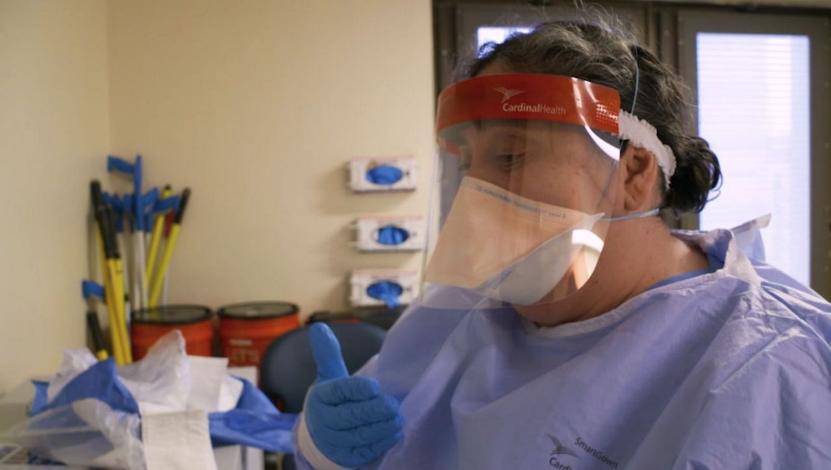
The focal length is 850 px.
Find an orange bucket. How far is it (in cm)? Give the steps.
Position in the image: (169, 322)
Edges: (130, 330), (213, 326)
Apparent span = sqrt((213 - 130)^2 + (330 - 326)^2) = 83 px
Actual span ≈ 28.7 cm
Distance from the camera = focal length * actual span / apparent span = 850 * 28.7 / 83 = 293.9 cm
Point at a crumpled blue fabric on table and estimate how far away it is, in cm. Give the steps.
Position in the image: (221, 426)
Edges: (34, 381), (291, 428)
Apparent span = sqrt((291 - 34)^2 + (428 - 381)^2) = 261 px
Actual span ≈ 59.9 cm
Distance from the camera = focal length * actual span / apparent span = 850 * 59.9 / 261 = 195.1 cm
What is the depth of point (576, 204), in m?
1.386
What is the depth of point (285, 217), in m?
3.252
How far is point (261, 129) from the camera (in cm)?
321.9
